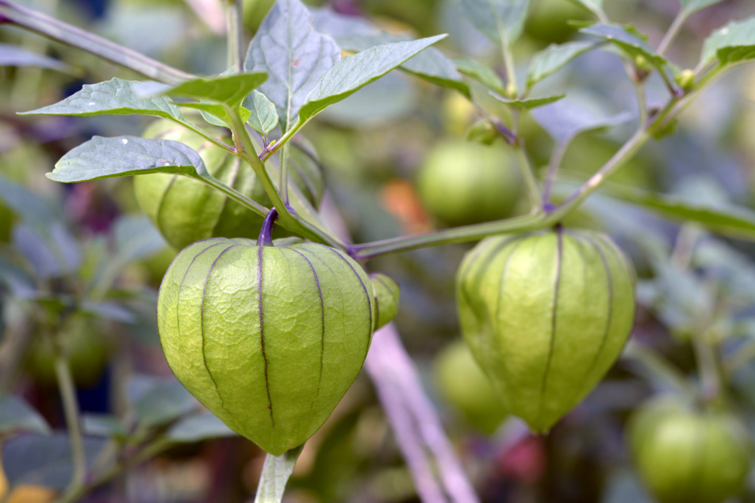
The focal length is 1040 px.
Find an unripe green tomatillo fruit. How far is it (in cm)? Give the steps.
Pixel: (266, 333)
Endpoints: (166, 274), (350, 383)
Size in the image = √((350 - 166)² + (383 - 274)²) = 214 px
Real size ≈ 4.2 cm
Depth = focal length · real size / size in the image = 1040 · 4.2 / 214 = 20.4 cm
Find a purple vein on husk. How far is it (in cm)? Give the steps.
Pixel: (553, 319)
Endpoints: (539, 418), (560, 229)
Size in the image = √((560 - 539)² + (418 - 229)²) = 190 px
Real size ≈ 4.6 cm
Depth = focal length · real size / size in the image = 1040 · 4.6 / 190 = 25.2 cm
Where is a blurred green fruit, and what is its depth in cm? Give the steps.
Pixel: (208, 203)
Endpoints: (137, 196), (322, 185)
Size in the image = √((322 - 137)² + (196 - 185)²) = 185 px
Real size ≈ 4.4 cm
Depth = focal length · real size / size in the image = 1040 · 4.4 / 185 = 24.7 cm
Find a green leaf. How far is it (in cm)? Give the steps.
Pixel: (112, 101)
Endpoints: (21, 113), (174, 103)
Size in the image = √((174 - 21)² + (113 - 103)²) = 153 px
Real size ≈ 2.9 cm
Depth = focal length · real size / size in the image = 1040 · 2.9 / 153 = 19.7 cm
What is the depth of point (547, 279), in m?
0.245
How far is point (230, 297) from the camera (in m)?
0.198
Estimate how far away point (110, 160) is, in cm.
19.9
